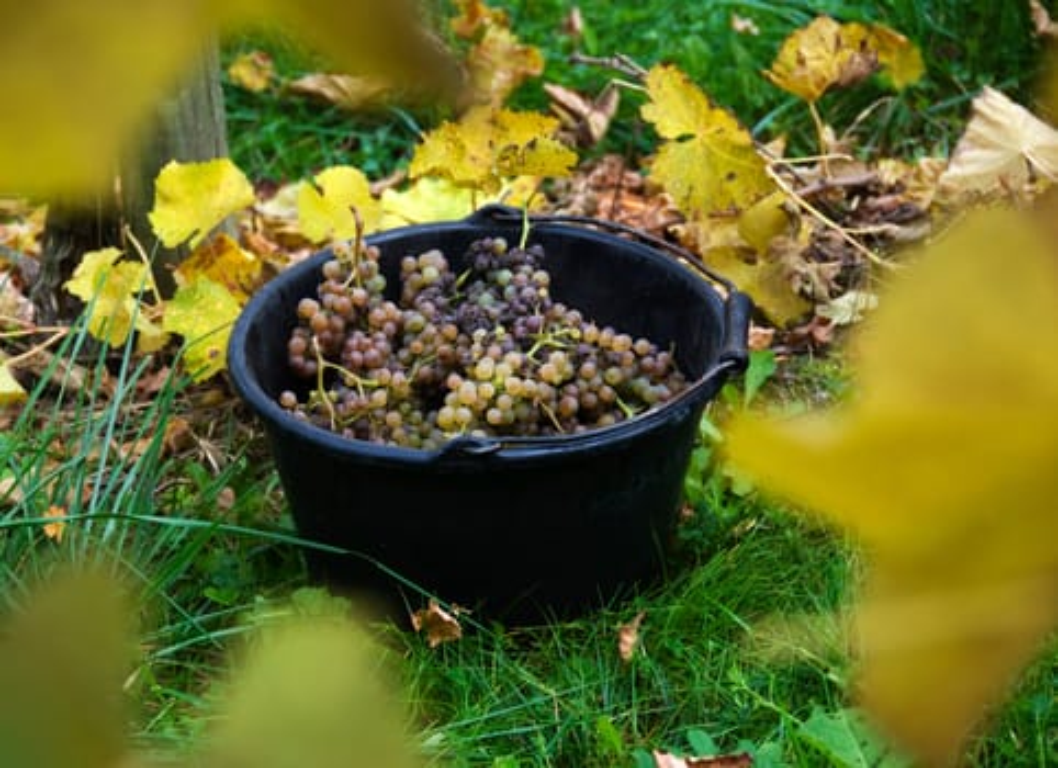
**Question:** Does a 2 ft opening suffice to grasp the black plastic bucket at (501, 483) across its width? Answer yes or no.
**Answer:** yes

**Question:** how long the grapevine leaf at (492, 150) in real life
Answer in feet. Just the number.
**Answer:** 0.4

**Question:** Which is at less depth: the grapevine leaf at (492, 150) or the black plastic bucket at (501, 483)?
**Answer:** black plastic bucket

